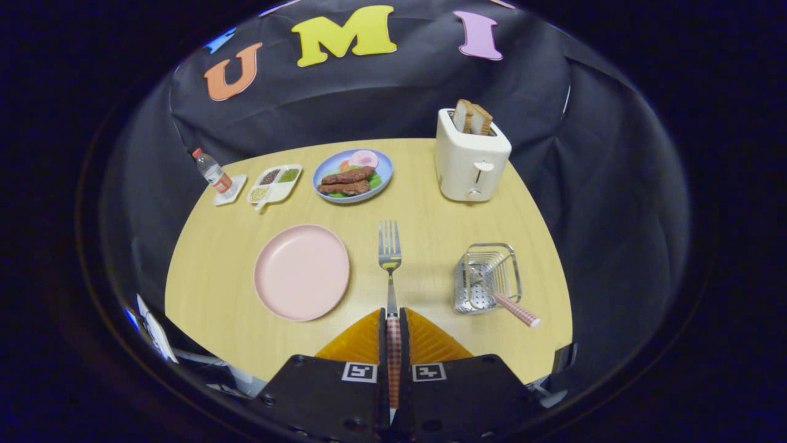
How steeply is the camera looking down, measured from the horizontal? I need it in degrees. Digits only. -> 54
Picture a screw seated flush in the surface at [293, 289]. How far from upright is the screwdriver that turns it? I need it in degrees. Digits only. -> 2
